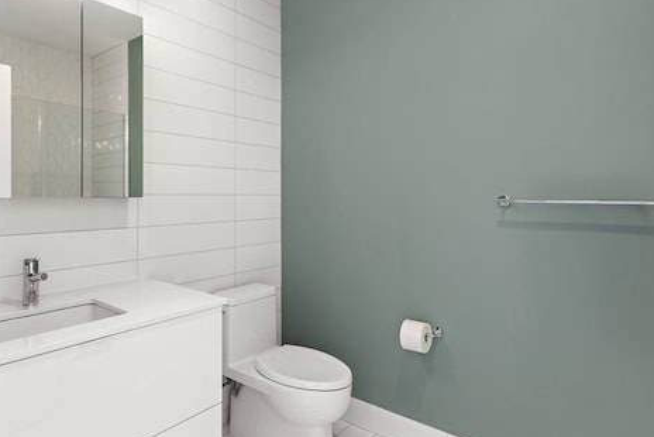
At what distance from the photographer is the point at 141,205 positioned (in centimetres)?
175

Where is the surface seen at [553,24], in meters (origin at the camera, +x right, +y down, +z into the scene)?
(0.85, -0.74, 1.69)

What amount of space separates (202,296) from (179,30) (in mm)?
1248

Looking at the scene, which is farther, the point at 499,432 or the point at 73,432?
the point at 499,432

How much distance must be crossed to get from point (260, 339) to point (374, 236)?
30.1 inches

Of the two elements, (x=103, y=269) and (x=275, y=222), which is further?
(x=275, y=222)

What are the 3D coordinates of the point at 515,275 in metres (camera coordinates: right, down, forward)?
(0.74, 0.23, 1.81)

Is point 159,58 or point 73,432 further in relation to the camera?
point 159,58

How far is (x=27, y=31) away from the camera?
1337 millimetres

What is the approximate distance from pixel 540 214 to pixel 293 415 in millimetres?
1252

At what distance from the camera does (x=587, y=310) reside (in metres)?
1.68

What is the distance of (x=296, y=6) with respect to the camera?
2.40m

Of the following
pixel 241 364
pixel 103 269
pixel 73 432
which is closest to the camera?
pixel 73 432

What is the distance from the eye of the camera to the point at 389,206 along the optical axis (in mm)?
2113

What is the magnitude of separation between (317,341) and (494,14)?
1.79 meters

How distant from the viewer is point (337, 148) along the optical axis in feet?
7.45

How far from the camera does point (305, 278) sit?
242cm

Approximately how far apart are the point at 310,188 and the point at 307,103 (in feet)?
1.57

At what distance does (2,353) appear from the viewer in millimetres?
915

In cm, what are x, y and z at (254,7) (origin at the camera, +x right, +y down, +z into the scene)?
(-41, -118, 229)

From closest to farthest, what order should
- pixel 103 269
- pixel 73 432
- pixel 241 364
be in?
pixel 73 432 → pixel 103 269 → pixel 241 364

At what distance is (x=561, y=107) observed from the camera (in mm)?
1691

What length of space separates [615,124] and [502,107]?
0.38 m
